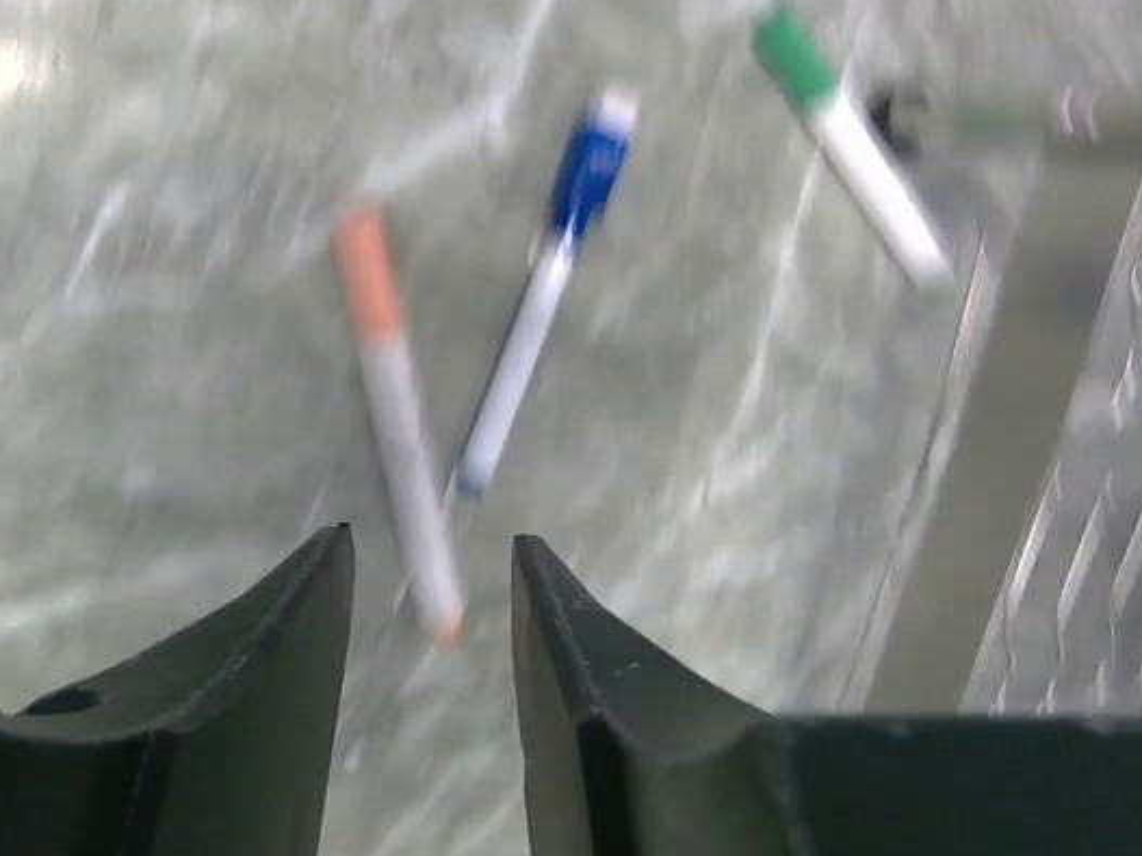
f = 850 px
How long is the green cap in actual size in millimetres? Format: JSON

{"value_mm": 29}

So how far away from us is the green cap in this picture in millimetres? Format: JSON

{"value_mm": 240}

